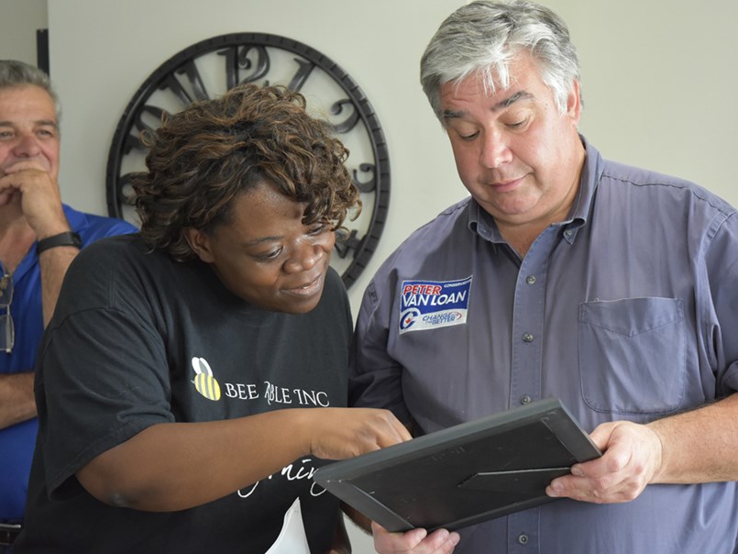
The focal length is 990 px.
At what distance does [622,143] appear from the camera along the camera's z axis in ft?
9.48

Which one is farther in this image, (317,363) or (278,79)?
(278,79)

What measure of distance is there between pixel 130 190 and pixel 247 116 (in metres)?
1.78

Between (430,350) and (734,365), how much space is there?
1.58ft

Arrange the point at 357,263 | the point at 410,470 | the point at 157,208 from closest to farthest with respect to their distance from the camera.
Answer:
1. the point at 410,470
2. the point at 157,208
3. the point at 357,263

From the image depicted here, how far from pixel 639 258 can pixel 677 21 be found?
1.50 m

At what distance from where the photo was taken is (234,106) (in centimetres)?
150

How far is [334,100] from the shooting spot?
2.94 meters

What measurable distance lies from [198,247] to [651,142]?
1735 mm

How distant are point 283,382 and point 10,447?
2.98 ft

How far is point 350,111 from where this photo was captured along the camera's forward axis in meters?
2.92

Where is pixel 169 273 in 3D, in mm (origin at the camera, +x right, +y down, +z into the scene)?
(-305, -5, 1516)

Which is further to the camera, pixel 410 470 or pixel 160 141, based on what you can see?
pixel 160 141

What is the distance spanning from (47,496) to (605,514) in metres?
0.83

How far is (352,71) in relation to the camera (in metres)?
2.92

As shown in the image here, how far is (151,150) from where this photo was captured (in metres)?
1.54

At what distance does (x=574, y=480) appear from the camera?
4.37ft

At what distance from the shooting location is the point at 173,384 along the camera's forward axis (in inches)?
58.4

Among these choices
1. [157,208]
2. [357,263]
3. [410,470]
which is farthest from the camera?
[357,263]

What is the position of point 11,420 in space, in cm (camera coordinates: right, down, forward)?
(-77, 31, 215)

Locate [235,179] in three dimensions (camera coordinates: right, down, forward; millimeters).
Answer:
(-192, -140, 1422)

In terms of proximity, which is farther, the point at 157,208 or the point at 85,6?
the point at 85,6

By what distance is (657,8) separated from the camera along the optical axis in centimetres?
283
